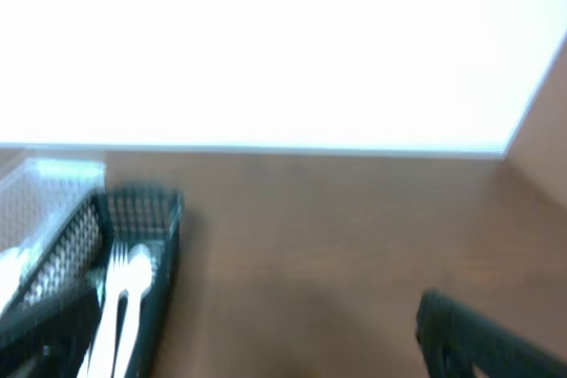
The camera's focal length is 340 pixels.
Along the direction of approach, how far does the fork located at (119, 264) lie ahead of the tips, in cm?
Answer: 28.4 cm forward.
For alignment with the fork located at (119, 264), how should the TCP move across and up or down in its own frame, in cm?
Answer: 17.7 cm left, then 20.0 cm down.
